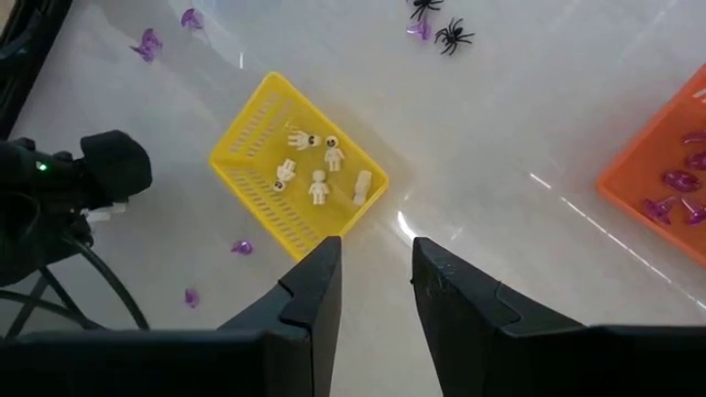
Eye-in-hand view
Operator: Which sideways nudge to the tiny purple trinket @ [192, 299] is the risky one with the small purple decoration @ [658, 208] nearby, right or left from the camera's view?
a. right b. left
Robot: a. right
Operator: If an object sitting exactly at the photo's centre swapped places with the small purple decoration @ [658, 208], which way would that object move, right or left?
a. right b. left
Robot: a. right
Operator: Would a gripper entering from the left border of the photo reach the orange basket @ [655, 153] sooner than one entering from the right border?
a. yes b. no
Robot: b. no
Operator: To centre the orange basket @ [655, 153] in a zoomed-in view, which direction should the image itself be dragged, right or left?
a. left b. right
Robot: a. left
